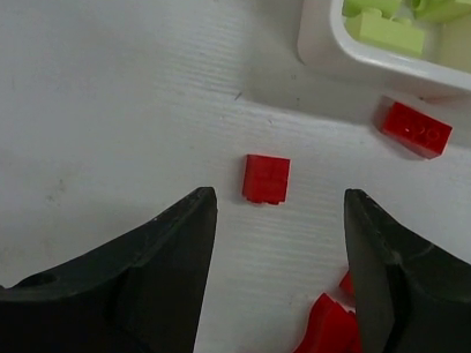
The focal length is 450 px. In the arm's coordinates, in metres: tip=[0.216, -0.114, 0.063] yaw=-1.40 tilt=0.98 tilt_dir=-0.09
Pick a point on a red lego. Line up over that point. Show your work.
Red lego: at (268, 173)
Going straight down, the gripper lands at: (249, 188)
Error right in the image ≈ 0.008 m
Error up in the image ≈ 0.007 m
Image right, in the arm's axes = (cos(yaw), sin(yaw)) = (cos(-1.40), sin(-1.40)) = (0.170, -0.985)
Image up, in the arm's axes = (-sin(yaw), cos(yaw)) = (0.985, 0.170)
Move = error right × image right + error up × image up = 0.008 × (0.170, -0.985) + 0.007 × (0.985, 0.170) = (0.008, -0.007) m
Goal = tip + move = (0.216, -0.114) + (0.008, -0.007) = (0.224, -0.121) m
Distance to move = √(0.008² + (-0.007)²) = 0.011 m
Lined up to begin with (within 0.02 m)? 0.011 < 0.02, so yes
